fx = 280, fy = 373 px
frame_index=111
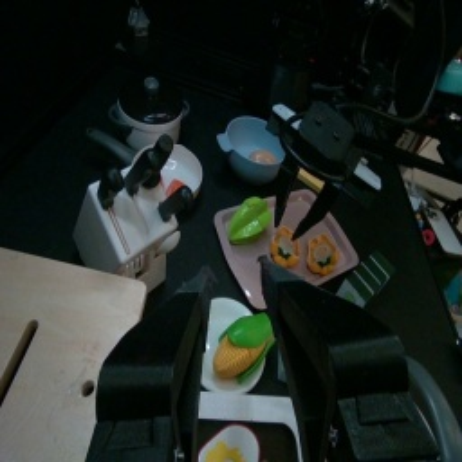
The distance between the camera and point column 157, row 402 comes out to 3 inches.
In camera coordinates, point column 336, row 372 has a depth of 3 inches.
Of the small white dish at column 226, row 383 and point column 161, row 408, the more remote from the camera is the small white dish at column 226, row 383.
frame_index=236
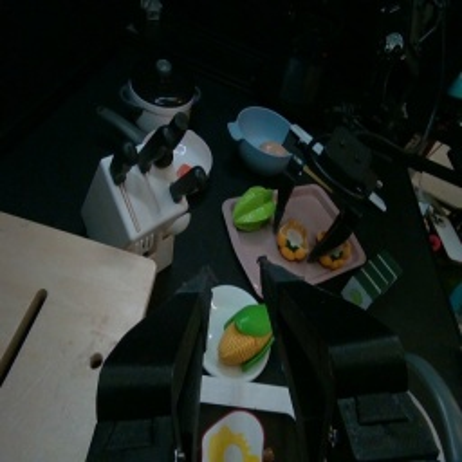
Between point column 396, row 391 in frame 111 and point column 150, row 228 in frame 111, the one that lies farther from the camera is point column 150, row 228 in frame 111.
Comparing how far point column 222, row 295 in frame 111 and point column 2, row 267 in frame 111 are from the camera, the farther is point column 222, row 295 in frame 111.
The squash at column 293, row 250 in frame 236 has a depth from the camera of 16 inches.
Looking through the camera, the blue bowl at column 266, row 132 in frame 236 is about 22 inches away.
